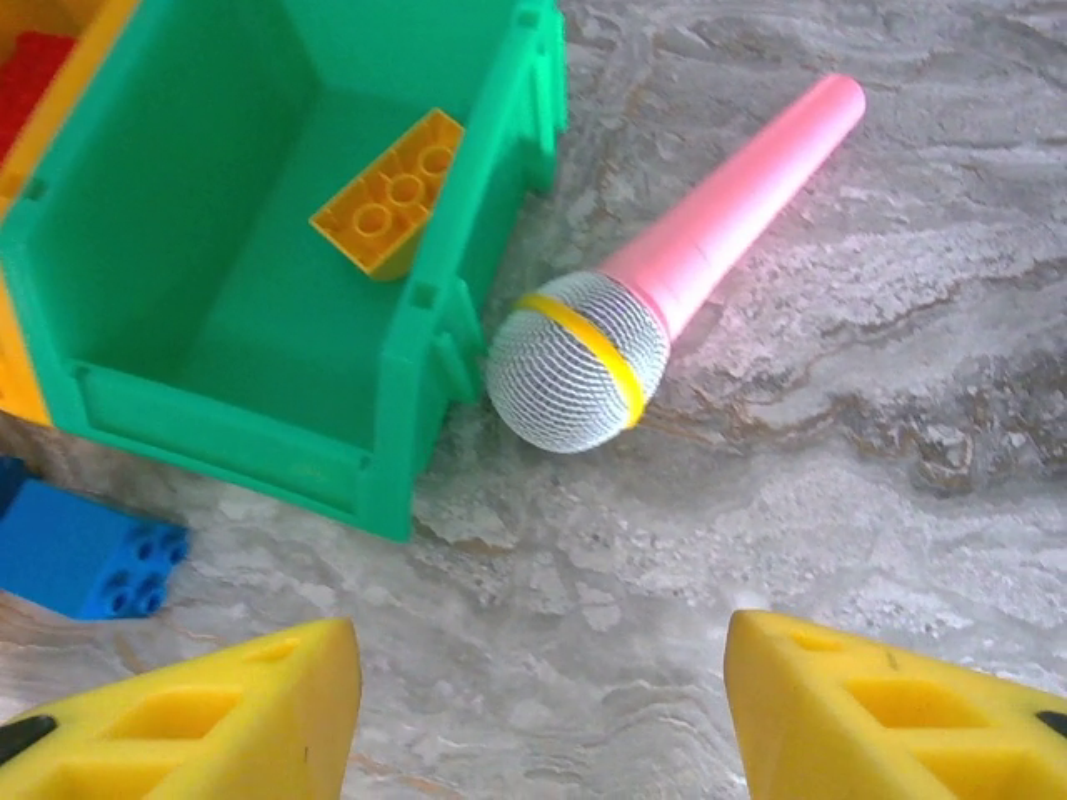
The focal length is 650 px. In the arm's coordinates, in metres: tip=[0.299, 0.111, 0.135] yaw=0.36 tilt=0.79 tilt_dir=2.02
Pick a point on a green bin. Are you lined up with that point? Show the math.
Green bin: at (250, 425)
Where the gripper would land if lowered straight down: (576, 641)
Error right in the image ≈ -0.087 m
Error up in the image ≈ 0.058 m
Image right, in the arm's axes = (cos(yaw), sin(yaw)) = (cos(0.36), sin(0.36)) = (0.936, 0.352)
Image up, in the arm's axes = (-sin(yaw), cos(yaw)) = (-0.352, 0.936)
Move = error right * image right + error up * image up = -0.087 * (0.936, 0.352) + 0.058 * (-0.352, 0.936) = (-0.102, 0.024) m
New position = tip + move = (0.299, 0.111) + (-0.102, 0.024) = (0.197, 0.135) m
Length of the move = sqrt((-0.102)^2 + 0.024^2) = 0.105 m
Lined up (within 0.02 m)? 0.105 >= 0.02, so no
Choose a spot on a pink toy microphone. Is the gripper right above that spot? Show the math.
Pink toy microphone: at (667, 284)
Where the gripper would land if lowered straight down: (576, 641)
Error right in the image ≈ 0.033 m
Error up in the image ≈ 0.102 m
Image right, in the arm's axes = (cos(yaw), sin(yaw)) = (cos(0.36), sin(0.36)) = (0.936, 0.352)
Image up, in the arm's axes = (-sin(yaw), cos(yaw)) = (-0.352, 0.936)
Move = error right * image right + error up * image up = 0.033 * (0.936, 0.352) + 0.102 * (-0.352, 0.936) = (-0.005, 0.107) m
New position = tip + move = (0.299, 0.111) + (-0.005, 0.107) = (0.294, 0.218) m
Length of the move = sqrt((-0.005)^2 + 0.107^2) = 0.107 m
Lined up (within 0.02 m)? 0.107 >= 0.02, so no
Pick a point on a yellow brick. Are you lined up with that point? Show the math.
Yellow brick: at (387, 189)
Where the gripper would land if lowered straight down: (576, 641)
Error right in the image ≈ -0.060 m
Error up in the image ≈ 0.151 m
Image right, in the arm's axes = (cos(yaw), sin(yaw)) = (cos(0.36), sin(0.36)) = (0.936, 0.352)
Image up, in the arm's axes = (-sin(yaw), cos(yaw)) = (-0.352, 0.936)
Move = error right * image right + error up * image up = -0.060 * (0.936, 0.352) + 0.151 * (-0.352, 0.936) = (-0.109, 0.120) m
New position = tip + move = (0.299, 0.111) + (-0.109, 0.120) = (0.190, 0.231) m
Length of the move = sqrt((-0.109)^2 + 0.120^2) = 0.162 m
Lined up (within 0.02 m)? 0.162 >= 0.02, so no
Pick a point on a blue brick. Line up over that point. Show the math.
Blue brick: at (84, 550)
Where the gripper would land if lowered straight down: (576, 641)
Error right in the image ≈ -0.144 m
Error up in the image ≈ 0.026 m
Image right, in the arm's axes = (cos(yaw), sin(yaw)) = (cos(0.36), sin(0.36)) = (0.936, 0.352)
Image up, in the arm's axes = (-sin(yaw), cos(yaw)) = (-0.352, 0.936)
Move = error right * image right + error up * image up = -0.144 * (0.936, 0.352) + 0.026 * (-0.352, 0.936) = (-0.144, -0.026) m
New position = tip + move = (0.299, 0.111) + (-0.144, -0.026) = (0.155, 0.085) m
Length of the move = sqrt((-0.144)^2 + (-0.026)^2) = 0.146 m
Lined up before the move (within 0.02 m)? 0.146 >= 0.02, so no
